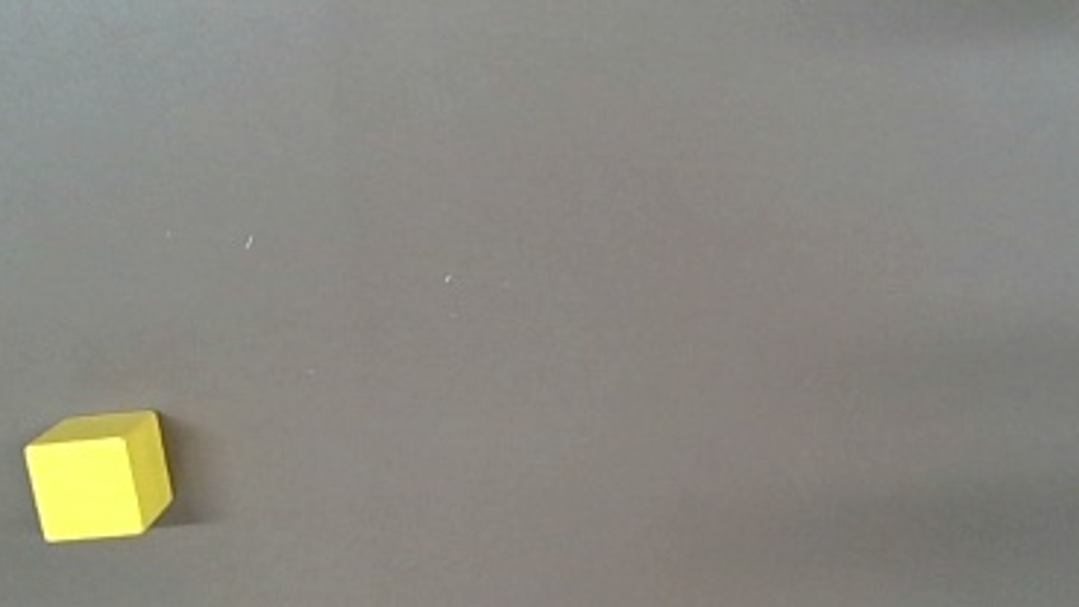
**What's the depth to the small bright yellow cube? [millimeters]**
539 millimetres

**With the gripper opened to 100 millimetres, will the small bright yellow cube fit between the fingers? True or false?**
true

